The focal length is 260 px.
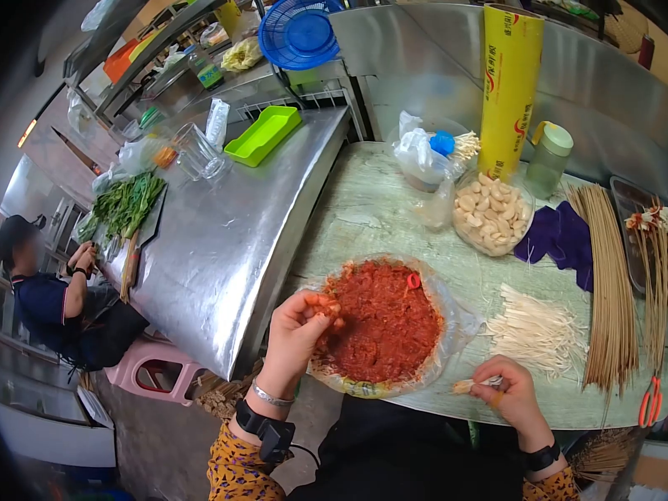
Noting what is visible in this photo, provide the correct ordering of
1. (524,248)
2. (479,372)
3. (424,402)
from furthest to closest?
(524,248) > (424,402) > (479,372)

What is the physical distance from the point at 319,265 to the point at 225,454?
0.369 metres

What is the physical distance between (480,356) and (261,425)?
0.336 m

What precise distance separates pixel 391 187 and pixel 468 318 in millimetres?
307

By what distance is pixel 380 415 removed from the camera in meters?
0.393

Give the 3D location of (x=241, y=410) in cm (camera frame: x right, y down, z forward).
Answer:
(-12.6, 20.6, 27.4)

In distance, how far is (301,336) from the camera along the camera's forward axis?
0.285m

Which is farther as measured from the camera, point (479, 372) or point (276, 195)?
point (276, 195)

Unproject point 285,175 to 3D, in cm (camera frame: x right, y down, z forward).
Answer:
(-9.5, -14.6, 48.2)

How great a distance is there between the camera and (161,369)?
1146mm

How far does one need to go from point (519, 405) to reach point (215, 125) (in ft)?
2.807

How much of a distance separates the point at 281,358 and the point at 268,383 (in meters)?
0.037

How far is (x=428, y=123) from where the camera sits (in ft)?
1.579

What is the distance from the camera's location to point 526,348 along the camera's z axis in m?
0.296

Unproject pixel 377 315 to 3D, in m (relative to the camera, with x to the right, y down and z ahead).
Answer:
(0.064, 0.097, 0.369)

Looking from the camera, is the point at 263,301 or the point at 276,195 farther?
the point at 276,195

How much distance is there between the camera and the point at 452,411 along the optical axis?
0.310 metres

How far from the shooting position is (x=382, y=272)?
38.1 cm

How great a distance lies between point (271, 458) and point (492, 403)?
299mm

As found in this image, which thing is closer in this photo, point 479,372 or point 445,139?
point 479,372

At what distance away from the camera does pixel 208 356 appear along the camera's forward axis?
0.344 m

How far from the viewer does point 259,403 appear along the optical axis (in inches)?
10.43

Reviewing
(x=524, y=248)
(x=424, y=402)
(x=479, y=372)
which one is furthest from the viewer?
(x=524, y=248)
